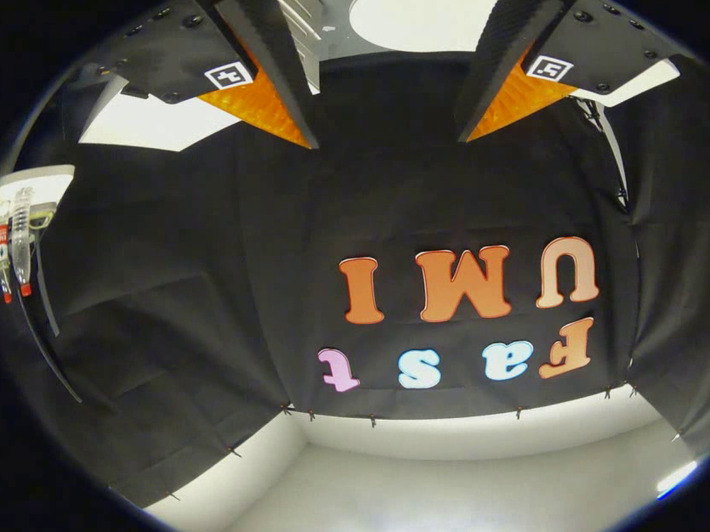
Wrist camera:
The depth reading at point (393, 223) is 1165mm.
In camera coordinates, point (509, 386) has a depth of 1138mm.
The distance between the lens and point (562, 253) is 973mm.
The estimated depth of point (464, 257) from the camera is 1093mm.
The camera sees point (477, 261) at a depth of 1085mm.
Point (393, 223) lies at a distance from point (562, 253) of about 778mm.
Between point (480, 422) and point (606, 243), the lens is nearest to point (606, 243).
